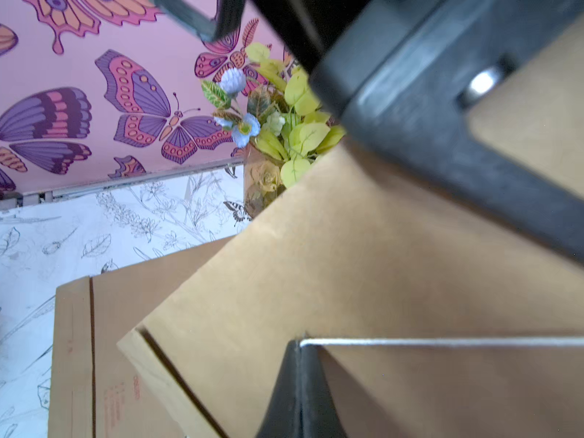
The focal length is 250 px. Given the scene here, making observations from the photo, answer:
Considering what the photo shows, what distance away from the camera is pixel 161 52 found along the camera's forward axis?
0.448m

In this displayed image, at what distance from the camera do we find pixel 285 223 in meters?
0.080

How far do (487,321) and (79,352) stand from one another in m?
0.430

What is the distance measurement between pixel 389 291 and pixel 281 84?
1.205 ft

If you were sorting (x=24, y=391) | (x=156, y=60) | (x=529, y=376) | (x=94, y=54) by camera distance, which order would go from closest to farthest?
(x=529, y=376)
(x=24, y=391)
(x=94, y=54)
(x=156, y=60)

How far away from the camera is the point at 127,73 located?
0.444 m

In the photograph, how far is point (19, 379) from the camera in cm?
30.0

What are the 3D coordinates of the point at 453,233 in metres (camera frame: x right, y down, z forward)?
(0.041, 0.003, 0.061)

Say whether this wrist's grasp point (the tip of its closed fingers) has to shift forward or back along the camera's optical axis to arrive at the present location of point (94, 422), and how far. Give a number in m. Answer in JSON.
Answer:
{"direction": "forward", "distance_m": 0.189}

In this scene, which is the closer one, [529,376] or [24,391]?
[529,376]

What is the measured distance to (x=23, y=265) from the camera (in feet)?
1.233

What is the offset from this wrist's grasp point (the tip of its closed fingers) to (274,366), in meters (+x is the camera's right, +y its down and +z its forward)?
(-0.010, 0.004, 0.000)

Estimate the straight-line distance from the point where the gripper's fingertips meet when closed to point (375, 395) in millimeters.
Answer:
28

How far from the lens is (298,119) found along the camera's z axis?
1.351ft

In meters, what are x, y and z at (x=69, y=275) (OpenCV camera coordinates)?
(-0.331, 0.079, 0.379)

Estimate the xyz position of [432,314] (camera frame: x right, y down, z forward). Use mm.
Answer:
(39, 25, 68)

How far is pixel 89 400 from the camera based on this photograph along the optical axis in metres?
0.294

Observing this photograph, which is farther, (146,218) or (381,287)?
(146,218)

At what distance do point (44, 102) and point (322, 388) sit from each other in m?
0.586

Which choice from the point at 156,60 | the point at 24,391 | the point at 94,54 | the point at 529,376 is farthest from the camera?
the point at 156,60

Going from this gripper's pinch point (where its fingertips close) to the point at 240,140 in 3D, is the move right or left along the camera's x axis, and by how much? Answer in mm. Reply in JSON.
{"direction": "left", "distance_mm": 82}

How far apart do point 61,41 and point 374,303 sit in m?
0.554

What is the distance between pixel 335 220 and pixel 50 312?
450 millimetres

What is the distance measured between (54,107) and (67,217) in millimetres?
174

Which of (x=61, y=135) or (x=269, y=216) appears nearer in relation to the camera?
(x=269, y=216)

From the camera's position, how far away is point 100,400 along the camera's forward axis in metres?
0.297

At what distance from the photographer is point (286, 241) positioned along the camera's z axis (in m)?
0.081
